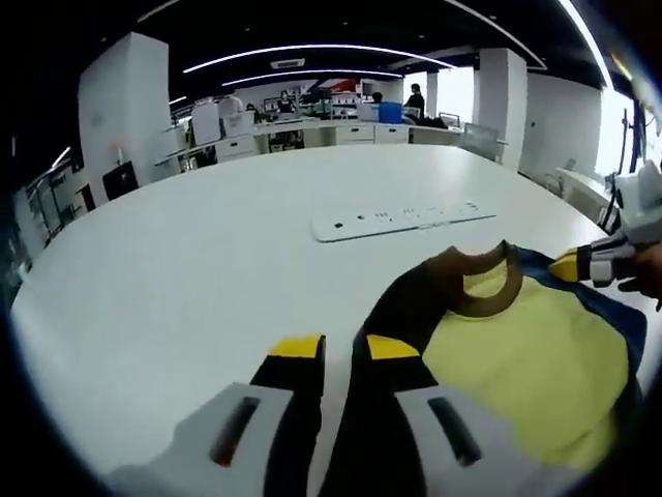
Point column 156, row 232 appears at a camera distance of 28.8 cm.
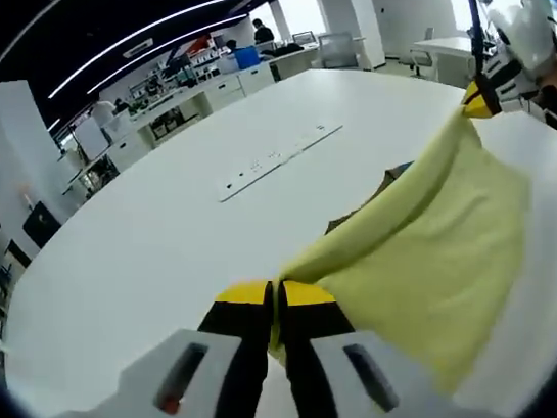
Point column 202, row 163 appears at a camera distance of 49.7 cm.
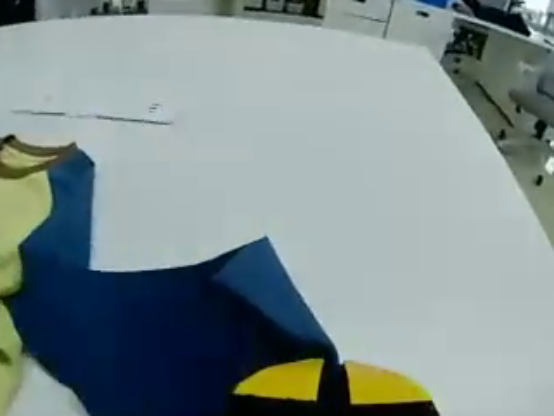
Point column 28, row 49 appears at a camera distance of 68.2 cm.
